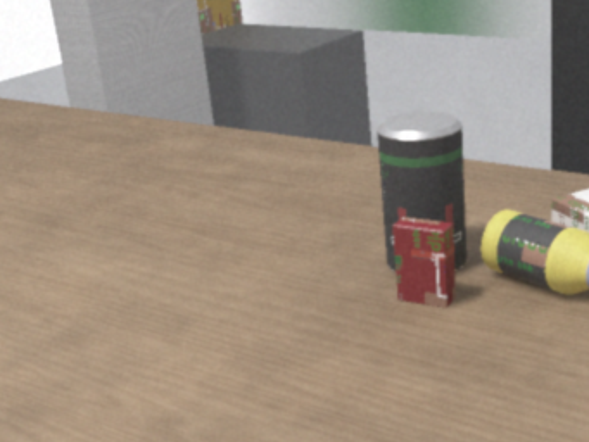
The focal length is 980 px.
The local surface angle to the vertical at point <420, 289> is 0°.
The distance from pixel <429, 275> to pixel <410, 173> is 8.0 cm.
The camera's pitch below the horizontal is 21°.
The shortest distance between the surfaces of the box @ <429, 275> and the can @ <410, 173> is 1.8 cm.
